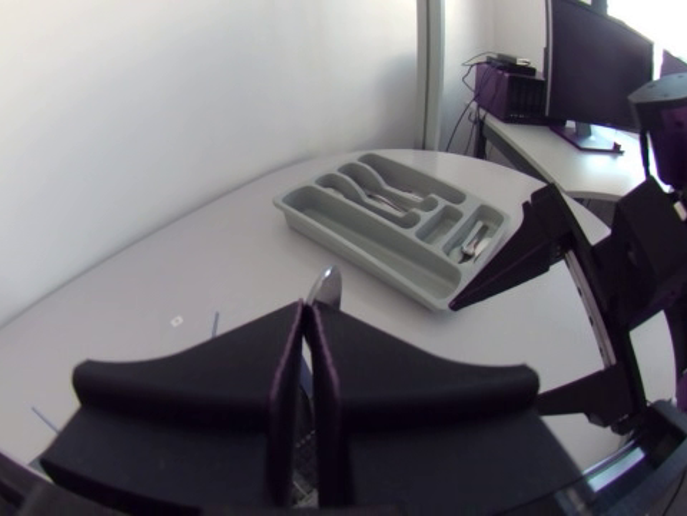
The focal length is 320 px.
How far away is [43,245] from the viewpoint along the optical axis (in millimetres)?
426

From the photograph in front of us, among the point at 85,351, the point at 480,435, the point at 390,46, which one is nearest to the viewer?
the point at 480,435

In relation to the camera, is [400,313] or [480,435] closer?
[480,435]

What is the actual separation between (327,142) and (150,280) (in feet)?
2.061

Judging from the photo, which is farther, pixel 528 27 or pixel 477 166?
pixel 528 27

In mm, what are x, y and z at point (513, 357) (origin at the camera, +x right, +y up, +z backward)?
(229, -135, -380)

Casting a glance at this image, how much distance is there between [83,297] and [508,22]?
2329mm

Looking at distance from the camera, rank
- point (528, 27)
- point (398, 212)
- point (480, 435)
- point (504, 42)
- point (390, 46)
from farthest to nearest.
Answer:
point (504, 42) > point (528, 27) > point (390, 46) > point (398, 212) > point (480, 435)

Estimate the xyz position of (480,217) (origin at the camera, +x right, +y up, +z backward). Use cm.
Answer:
(26.7, 7.4, -58.8)

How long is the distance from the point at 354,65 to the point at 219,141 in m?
0.480

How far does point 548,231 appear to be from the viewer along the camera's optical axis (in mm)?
169

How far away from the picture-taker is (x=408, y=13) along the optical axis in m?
0.903

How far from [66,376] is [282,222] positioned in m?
0.483

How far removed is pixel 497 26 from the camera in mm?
1481

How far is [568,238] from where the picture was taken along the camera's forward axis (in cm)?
16.4

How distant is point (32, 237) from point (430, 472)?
699mm

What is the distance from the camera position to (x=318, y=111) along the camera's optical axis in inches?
32.49

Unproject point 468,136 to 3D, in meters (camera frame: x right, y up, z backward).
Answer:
(0.626, 0.574, -1.428)

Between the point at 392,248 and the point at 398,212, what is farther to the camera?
the point at 398,212

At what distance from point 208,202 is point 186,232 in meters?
0.124

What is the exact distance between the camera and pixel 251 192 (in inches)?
27.97

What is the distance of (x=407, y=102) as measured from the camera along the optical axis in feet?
3.673

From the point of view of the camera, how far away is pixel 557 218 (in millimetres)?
170
